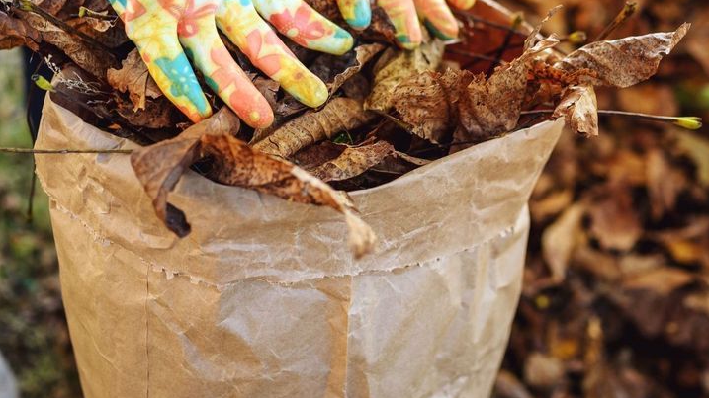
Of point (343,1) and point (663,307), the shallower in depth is point (343,1).
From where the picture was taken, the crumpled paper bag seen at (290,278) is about 28 in away.
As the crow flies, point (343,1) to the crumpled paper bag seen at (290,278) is 8 in.
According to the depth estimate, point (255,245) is 27 in from the camera.
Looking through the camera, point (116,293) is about 29 in away.
